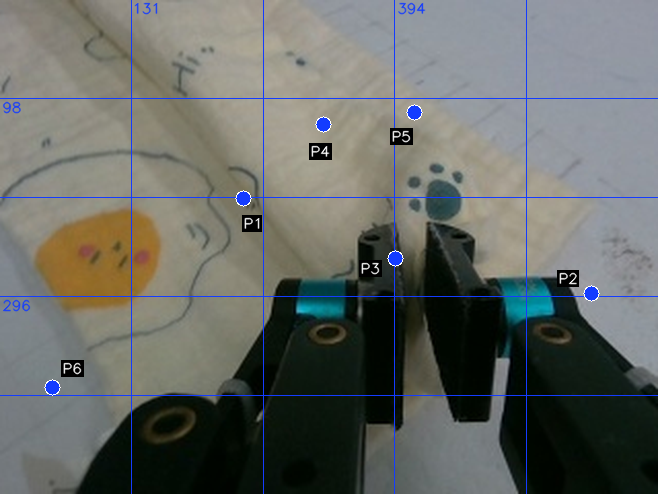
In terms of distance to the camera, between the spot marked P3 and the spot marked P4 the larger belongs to the spot marked P4.
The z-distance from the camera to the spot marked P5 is 18 cm.
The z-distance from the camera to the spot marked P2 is 14 cm.
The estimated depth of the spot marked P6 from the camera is 12 cm.
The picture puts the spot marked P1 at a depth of 15 cm.
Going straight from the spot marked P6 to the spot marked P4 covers 11 cm.
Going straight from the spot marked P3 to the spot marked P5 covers 11 cm.
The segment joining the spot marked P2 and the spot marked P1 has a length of 12 cm.
